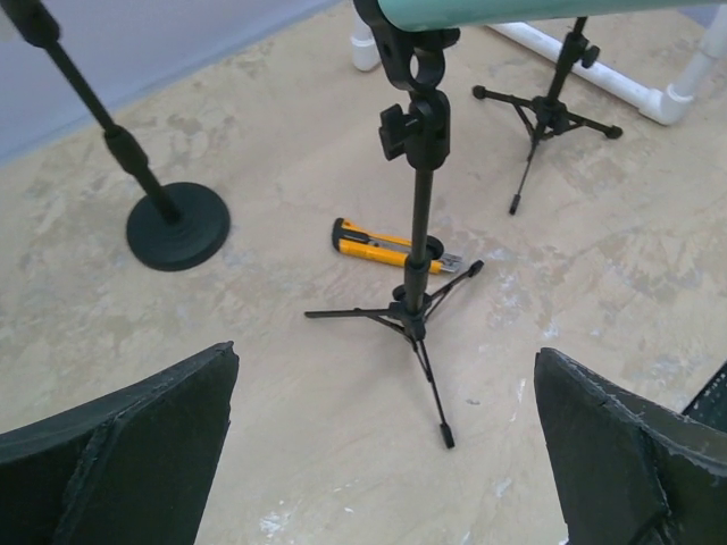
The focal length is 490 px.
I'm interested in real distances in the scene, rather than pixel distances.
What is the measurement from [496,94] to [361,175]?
20.7cm

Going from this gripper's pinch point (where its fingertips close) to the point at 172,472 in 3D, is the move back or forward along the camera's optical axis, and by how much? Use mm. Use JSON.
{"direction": "back", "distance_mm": 38}

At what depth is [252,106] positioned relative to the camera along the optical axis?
0.648 m

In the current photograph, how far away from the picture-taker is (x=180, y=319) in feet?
1.687

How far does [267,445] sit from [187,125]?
16.18 inches

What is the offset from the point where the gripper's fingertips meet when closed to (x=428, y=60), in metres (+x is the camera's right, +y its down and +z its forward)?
(0.021, -0.116, 0.060)

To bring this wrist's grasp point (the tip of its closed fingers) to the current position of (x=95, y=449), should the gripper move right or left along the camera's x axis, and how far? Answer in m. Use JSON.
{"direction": "left", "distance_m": 0.051}

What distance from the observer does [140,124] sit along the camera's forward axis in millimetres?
641

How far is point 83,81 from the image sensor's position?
384 mm

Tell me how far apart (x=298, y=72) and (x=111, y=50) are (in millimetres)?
225

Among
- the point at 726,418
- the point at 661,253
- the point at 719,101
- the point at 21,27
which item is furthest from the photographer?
the point at 719,101

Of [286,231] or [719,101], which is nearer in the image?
[286,231]

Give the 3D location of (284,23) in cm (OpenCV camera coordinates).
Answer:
(-11.4, -36.4, 72.8)

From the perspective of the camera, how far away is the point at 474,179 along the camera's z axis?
22.76 inches

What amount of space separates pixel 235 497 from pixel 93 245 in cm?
31.6

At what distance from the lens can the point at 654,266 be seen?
51.4cm

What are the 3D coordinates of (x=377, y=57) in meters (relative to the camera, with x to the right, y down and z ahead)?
(0.020, -0.287, 0.653)

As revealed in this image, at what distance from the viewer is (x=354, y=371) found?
47.9 centimetres

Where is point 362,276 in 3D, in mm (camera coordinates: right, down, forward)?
(1, 4, 527)

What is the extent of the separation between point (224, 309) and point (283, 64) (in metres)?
0.365

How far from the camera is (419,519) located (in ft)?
1.364

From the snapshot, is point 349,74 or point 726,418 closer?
point 726,418

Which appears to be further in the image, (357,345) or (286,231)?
(286,231)

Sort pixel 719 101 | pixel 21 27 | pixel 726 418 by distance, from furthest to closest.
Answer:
pixel 719 101, pixel 726 418, pixel 21 27

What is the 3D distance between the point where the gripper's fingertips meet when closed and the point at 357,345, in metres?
0.346

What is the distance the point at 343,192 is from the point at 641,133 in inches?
15.51

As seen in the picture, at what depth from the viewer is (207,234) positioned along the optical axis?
1.783ft
